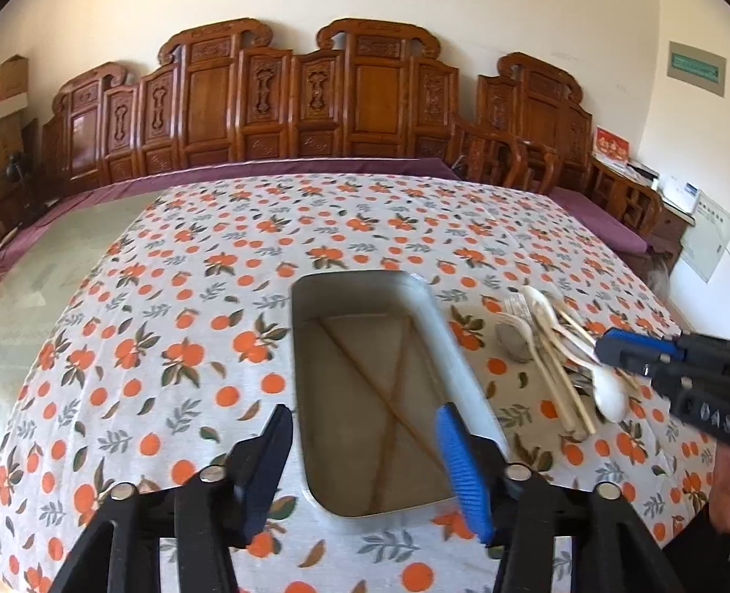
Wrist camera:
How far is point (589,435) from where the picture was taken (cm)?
Approximately 22.8 centimeters.
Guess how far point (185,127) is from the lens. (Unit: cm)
Approximately 110.9 centimeters.
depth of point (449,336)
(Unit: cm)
Approximately 24.5 centimeters.
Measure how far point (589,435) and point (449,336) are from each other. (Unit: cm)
Approximately 17.3 centimeters.
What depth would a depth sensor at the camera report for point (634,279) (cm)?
Approximately 48.7 centimeters.
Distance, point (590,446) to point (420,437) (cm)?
Approximately 16.6 centimeters.
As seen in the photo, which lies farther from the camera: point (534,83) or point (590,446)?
Point (534,83).
